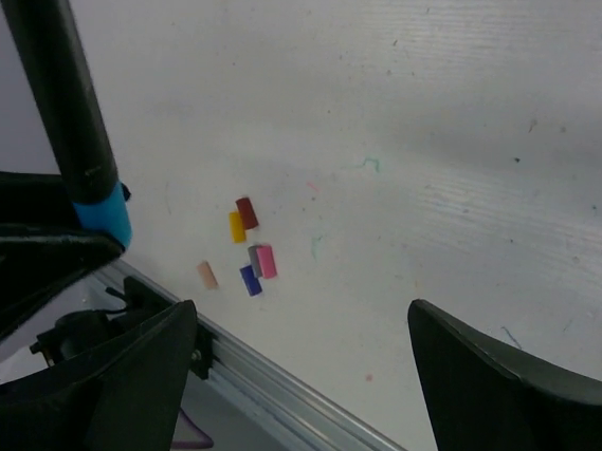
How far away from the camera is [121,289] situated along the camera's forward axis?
651 mm

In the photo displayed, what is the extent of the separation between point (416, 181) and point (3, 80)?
0.619 meters

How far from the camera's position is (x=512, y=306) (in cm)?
25.6

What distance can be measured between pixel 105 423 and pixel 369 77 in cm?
26.5

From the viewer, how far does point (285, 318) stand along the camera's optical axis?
1.335 ft

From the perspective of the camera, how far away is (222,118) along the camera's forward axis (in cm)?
40.3

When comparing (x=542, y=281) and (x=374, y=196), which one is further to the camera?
(x=374, y=196)

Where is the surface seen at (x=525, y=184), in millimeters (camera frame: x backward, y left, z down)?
(-236, -129, -24)

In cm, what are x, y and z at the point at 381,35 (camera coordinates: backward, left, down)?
(-27.5, -5.3, -12.7)

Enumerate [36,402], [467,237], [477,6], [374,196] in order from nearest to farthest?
[36,402] → [477,6] → [467,237] → [374,196]

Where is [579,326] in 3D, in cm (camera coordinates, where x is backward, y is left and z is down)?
(-23.3, -15.9, 5.8)

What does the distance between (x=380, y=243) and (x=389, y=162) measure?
0.202 ft

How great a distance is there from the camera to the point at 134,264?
1.996 ft

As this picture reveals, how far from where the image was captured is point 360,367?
0.354 m

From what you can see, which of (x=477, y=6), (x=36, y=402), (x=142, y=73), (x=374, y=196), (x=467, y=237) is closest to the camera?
(x=36, y=402)

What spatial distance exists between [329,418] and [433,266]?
19.8 centimetres

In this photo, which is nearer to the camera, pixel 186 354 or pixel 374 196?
pixel 186 354

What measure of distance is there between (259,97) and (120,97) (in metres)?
0.261

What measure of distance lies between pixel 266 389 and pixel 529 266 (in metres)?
0.309

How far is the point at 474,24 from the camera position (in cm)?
23.5

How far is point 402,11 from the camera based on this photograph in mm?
261

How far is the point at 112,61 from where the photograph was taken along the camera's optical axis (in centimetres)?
52.2

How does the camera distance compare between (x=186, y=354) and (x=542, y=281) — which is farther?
(x=542, y=281)
